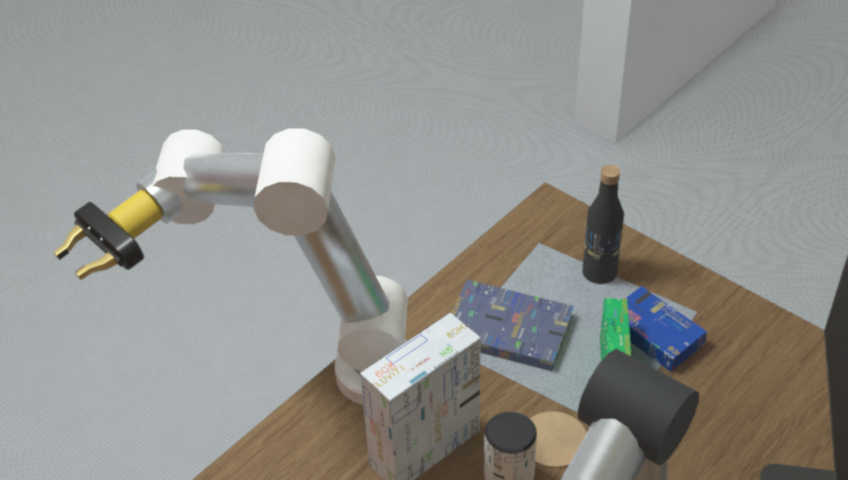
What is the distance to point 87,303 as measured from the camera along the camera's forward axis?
297.2 cm

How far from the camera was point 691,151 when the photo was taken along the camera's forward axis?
332.4 centimetres

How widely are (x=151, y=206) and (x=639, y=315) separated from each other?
794mm

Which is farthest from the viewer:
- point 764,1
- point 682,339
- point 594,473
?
point 764,1

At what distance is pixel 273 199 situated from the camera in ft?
5.278

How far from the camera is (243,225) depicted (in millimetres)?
3157

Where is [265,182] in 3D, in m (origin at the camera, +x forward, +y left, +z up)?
(1.599, 0.209, 0.076)

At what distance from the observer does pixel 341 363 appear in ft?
6.285

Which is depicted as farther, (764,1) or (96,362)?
(764,1)

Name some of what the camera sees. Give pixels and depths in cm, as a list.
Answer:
- book (514, 323): 198.2 cm

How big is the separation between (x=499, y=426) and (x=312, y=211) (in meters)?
0.411

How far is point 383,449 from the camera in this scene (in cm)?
173.8

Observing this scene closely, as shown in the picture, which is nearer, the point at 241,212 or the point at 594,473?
the point at 594,473

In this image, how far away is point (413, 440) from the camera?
1.733 meters

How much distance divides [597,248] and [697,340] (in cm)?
22.3

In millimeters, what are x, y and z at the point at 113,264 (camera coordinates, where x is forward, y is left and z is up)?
(1787, 457, -36)

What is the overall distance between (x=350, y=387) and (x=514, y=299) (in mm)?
325

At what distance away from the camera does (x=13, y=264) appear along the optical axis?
307.6cm
